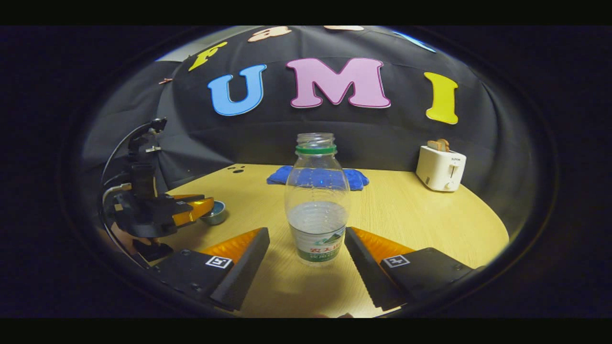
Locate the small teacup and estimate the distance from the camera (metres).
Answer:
[215,213], 0.297 metres

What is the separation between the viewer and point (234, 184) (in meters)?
0.557

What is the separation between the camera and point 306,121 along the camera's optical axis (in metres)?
0.572

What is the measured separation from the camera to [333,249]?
170mm

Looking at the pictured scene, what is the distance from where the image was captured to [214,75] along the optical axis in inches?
18.79

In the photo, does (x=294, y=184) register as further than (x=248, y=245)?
Yes

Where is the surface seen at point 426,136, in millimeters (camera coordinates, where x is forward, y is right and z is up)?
(467, 495, 183)

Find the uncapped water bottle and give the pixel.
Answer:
[316,210]

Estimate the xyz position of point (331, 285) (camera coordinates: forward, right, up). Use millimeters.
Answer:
(162, 35, -178)

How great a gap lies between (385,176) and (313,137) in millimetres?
538

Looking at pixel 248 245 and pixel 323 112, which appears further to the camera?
pixel 323 112

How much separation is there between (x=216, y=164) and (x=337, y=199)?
0.870 m

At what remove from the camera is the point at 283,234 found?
28.7cm

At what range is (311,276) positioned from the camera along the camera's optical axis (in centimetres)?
18.2

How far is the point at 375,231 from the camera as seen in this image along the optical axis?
0.270 metres

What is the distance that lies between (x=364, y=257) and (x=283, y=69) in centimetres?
66.3

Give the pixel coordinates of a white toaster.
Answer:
(440, 168)

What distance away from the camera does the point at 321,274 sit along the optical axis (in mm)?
187

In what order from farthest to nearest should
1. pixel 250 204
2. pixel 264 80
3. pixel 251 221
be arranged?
1. pixel 264 80
2. pixel 250 204
3. pixel 251 221

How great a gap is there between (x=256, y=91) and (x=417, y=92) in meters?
0.648
